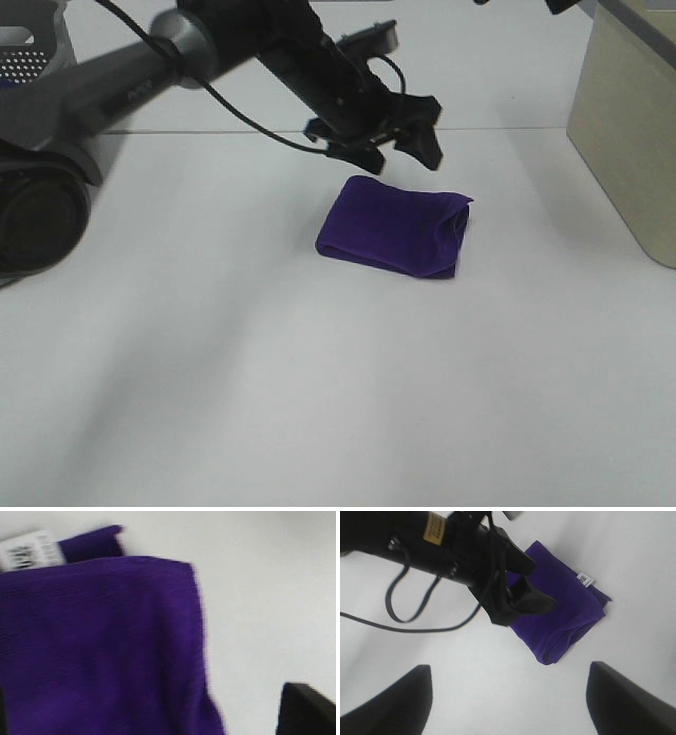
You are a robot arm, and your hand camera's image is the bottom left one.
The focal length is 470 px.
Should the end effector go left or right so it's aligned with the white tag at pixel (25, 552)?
Left.
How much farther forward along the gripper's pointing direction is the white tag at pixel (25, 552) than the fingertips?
Approximately 0.098 m.
